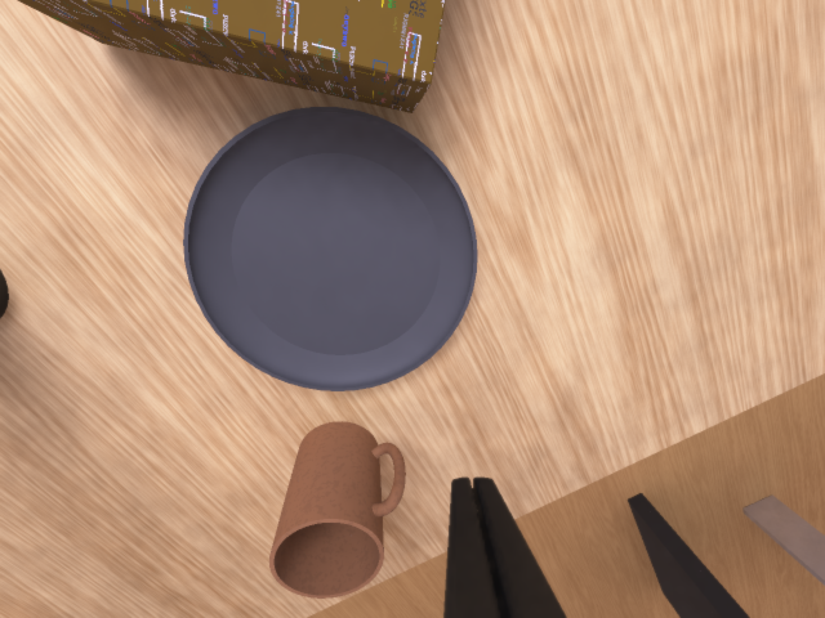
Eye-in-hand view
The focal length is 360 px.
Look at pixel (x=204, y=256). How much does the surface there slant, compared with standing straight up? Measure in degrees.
59
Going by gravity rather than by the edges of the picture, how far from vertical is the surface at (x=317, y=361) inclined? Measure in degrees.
70
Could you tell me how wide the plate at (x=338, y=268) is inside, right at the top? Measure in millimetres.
222
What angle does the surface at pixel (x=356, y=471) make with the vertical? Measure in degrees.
0
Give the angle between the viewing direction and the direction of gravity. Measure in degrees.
21
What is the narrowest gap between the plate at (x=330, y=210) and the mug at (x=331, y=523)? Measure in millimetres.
48
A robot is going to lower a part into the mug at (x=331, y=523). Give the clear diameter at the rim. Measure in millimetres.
78
